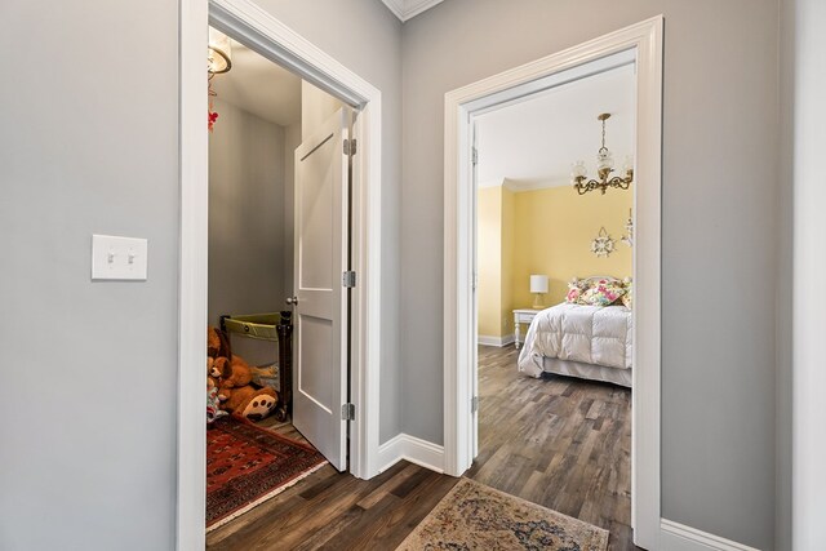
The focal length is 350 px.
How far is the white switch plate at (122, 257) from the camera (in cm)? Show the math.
Opposite edges: (91, 257), (147, 257)
Real span ≈ 15.7 cm
Span in pixels = 147 - 91 = 56 px
Depth = focal length * real span / span in pixels = 350 * 15.7 / 56 = 98.1 cm
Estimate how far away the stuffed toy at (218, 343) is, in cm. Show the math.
Opposite edges: (214, 326), (214, 357)
Real span ≈ 26.1 cm
Span in pixels = 357 - 326 = 31 px
Depth = focal length * real span / span in pixels = 350 * 26.1 / 31 = 294.7 cm
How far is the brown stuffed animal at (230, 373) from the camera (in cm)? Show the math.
Opposite edges: (208, 370), (251, 370)
Real span ≈ 35.5 cm
Span in pixels = 251 - 208 = 43 px
Depth = focal length * real span / span in pixels = 350 * 35.5 / 43 = 289.0 cm
